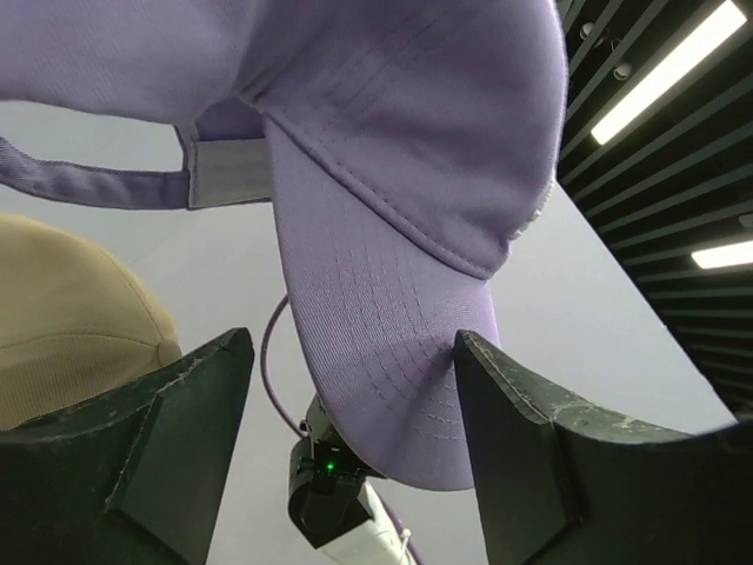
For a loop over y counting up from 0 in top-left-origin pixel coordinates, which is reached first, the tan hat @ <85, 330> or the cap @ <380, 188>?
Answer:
The cap.
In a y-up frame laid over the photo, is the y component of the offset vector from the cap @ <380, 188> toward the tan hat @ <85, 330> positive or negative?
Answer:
Negative.
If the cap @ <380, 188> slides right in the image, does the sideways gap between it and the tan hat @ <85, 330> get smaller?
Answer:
No.
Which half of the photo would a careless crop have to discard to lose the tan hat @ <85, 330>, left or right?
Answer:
Left.
